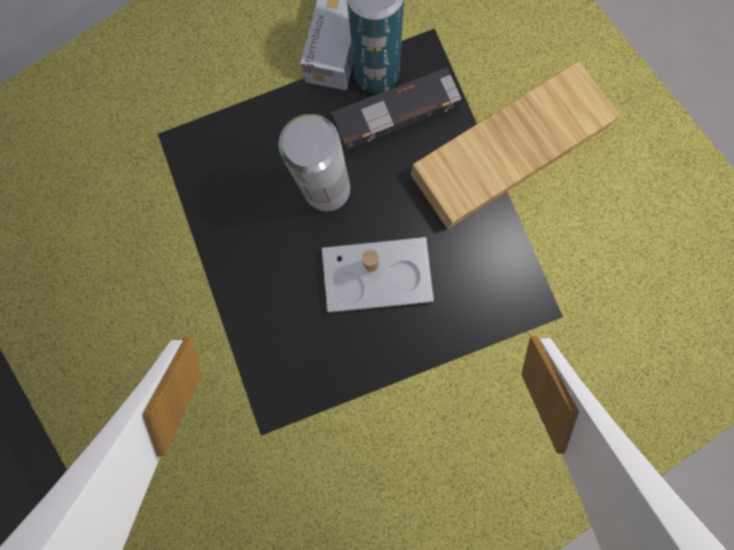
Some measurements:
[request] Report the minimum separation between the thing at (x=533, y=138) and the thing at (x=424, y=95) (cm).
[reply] Approximately 3.9 centimetres
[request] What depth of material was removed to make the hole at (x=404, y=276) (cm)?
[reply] Approximately 0.8 centimetres
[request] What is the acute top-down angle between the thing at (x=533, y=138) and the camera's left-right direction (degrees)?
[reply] Approximately 32°
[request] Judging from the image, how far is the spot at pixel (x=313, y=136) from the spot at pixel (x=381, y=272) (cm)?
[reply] Approximately 16.8 centimetres
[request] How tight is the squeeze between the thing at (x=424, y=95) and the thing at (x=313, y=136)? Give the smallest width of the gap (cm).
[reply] Approximately 2.5 centimetres
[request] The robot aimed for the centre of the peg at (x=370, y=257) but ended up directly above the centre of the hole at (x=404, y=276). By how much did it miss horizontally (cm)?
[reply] Approximately 3.8 centimetres
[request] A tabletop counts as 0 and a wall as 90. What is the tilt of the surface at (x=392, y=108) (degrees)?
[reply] Approximately 0°
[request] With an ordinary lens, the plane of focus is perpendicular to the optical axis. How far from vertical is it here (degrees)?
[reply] Approximately 83°
